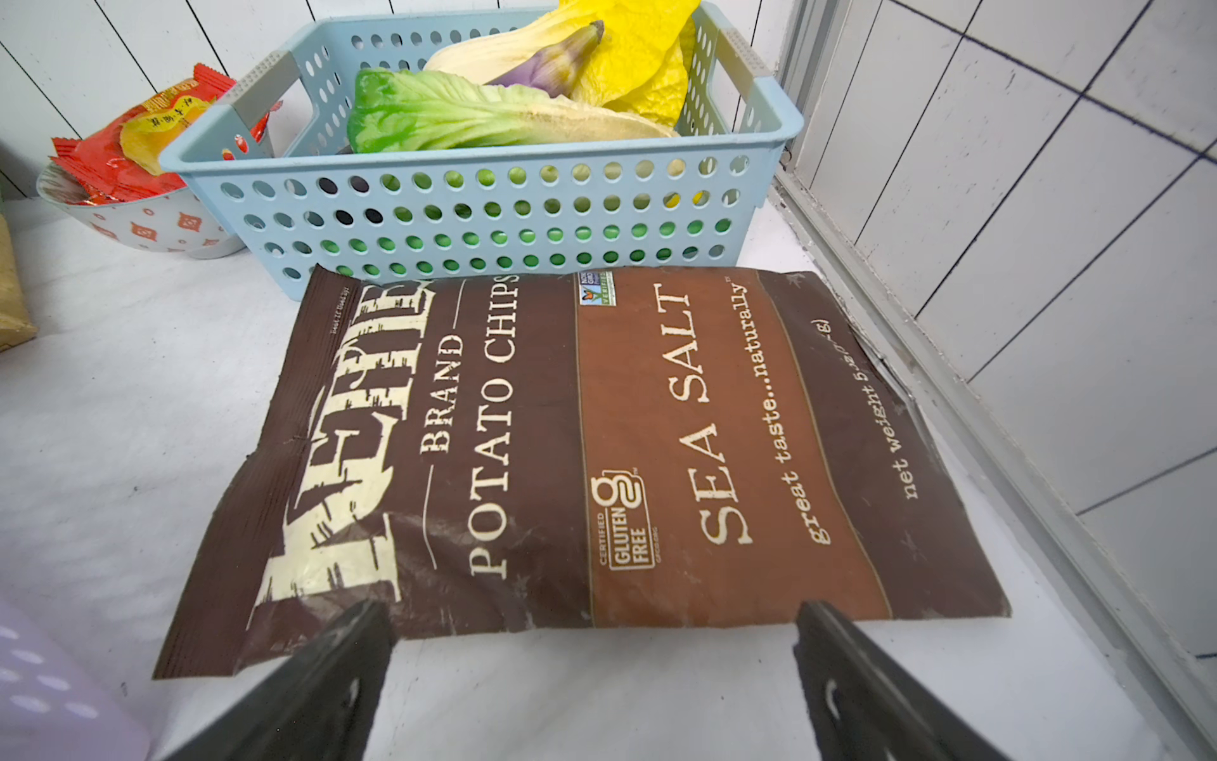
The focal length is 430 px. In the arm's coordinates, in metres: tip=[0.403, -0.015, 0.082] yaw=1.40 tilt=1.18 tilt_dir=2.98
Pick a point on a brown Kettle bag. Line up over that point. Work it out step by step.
Brown Kettle bag: pixel (560, 448)
Spot straight below the gripper: (596, 678)
Error right in the image ≈ -0.014 m
Error up in the image ≈ 0.065 m
Image right, in the arm's axes = (cos(yaw), sin(yaw)) = (cos(1.40), sin(1.40)) = (0.170, 0.985)
Image up, in the arm's axes = (-sin(yaw), cos(yaw)) = (-0.985, 0.170)
Move = error right × image right + error up × image up = -0.014 × (0.170, 0.985) + 0.065 × (-0.985, 0.170) = (-0.066, -0.003) m
New position = tip + move = (0.403, -0.015) + (-0.066, -0.003) = (0.337, -0.018) m
Length of the move = √((-0.066)² + (-0.003)²) = 0.066 m
Lined up before the move (within 0.02 m)? 0.066 ≥ 0.02, so no
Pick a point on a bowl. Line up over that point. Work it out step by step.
Bowl: pixel (151, 228)
Spot straight below the gripper: (596, 678)
Error right in the image ≈ -0.247 m
Error up in the image ≈ 0.187 m
Image right, in the arm's axes = (cos(yaw), sin(yaw)) = (cos(1.40), sin(1.40)) = (0.170, 0.985)
Image up, in the arm's axes = (-sin(yaw), cos(yaw)) = (-0.985, 0.170)
Move = error right × image right + error up × image up = -0.247 × (0.170, 0.985) + 0.187 × (-0.985, 0.170) = (-0.226, -0.212) m
New position = tip + move = (0.403, -0.015) + (-0.226, -0.212) = (0.177, -0.227) m
Length of the move = √((-0.226)² + (-0.212)²) = 0.310 m
Lined up before the move (within 0.02 m)? 0.310 ≥ 0.02, so no
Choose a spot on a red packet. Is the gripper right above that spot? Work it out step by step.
Red packet: pixel (131, 139)
Spot straight below the gripper: (596, 678)
Error right in the image ≈ -0.281 m
Error up in the image ≈ 0.243 m
Image right, in the arm's axes = (cos(yaw), sin(yaw)) = (cos(1.40), sin(1.40)) = (0.170, 0.985)
Image up, in the arm's axes = (-sin(yaw), cos(yaw)) = (-0.985, 0.170)
Move = error right × image right + error up × image up = -0.281 × (0.170, 0.985) + 0.243 × (-0.985, 0.170) = (-0.287, -0.235) m
New position = tip + move = (0.403, -0.015) + (-0.287, -0.235) = (0.116, -0.250) m
Length of the move = √((-0.287)² + (-0.235)²) = 0.371 m
Lined up (within 0.02 m)? 0.371 ≥ 0.02, so no
